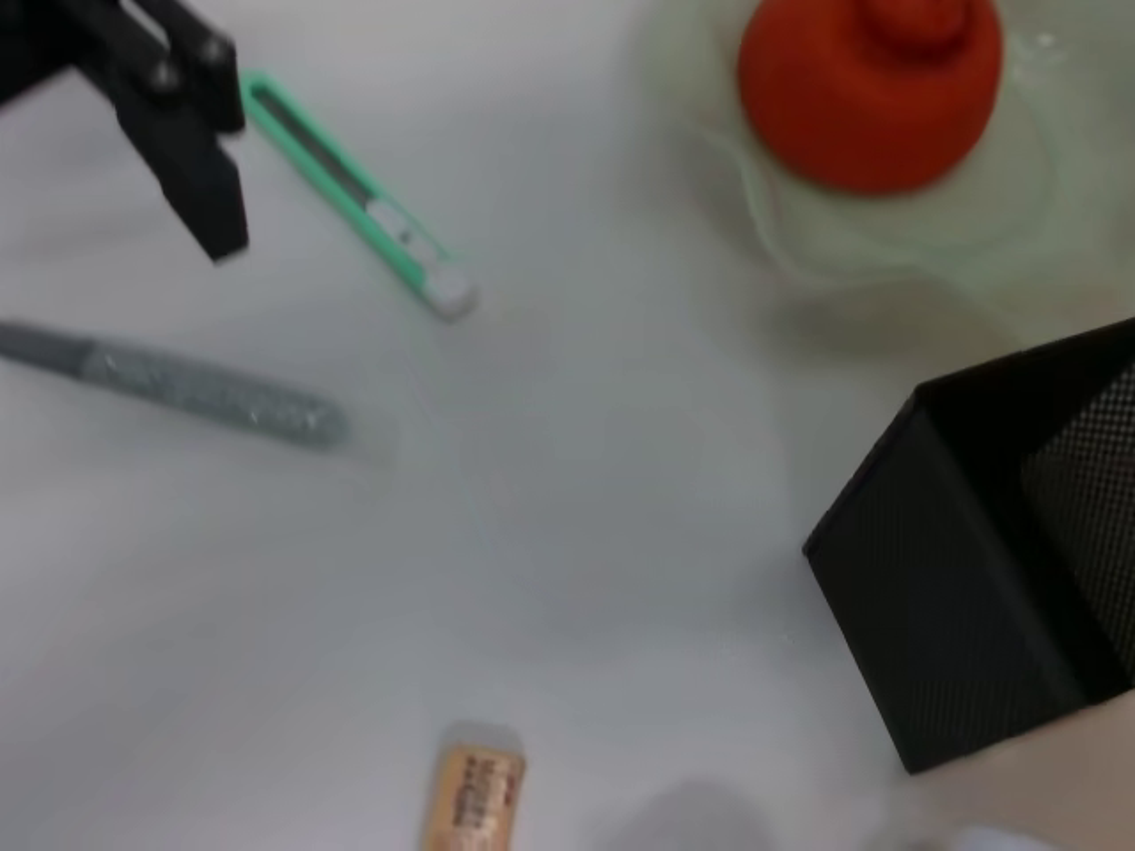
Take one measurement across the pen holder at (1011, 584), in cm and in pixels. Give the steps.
Real size ~ 7.1 cm
Edges: (946, 377), (1074, 711)
Size in the image = sqrt((1074 - 946)**2 + (711 - 377)**2) = 358 px
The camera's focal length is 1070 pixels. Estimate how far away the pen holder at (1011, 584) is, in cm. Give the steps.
Distance = focal length * real size / size in the image = 1070 * 7.1 / 358 = 21.2 cm
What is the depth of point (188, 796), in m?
0.286
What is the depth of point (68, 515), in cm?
31.8
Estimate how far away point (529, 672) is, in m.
0.304
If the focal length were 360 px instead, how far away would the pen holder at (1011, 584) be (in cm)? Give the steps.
Distance = focal length * real size / size in the image = 360 * 7.1 / 358 = 7.1 cm
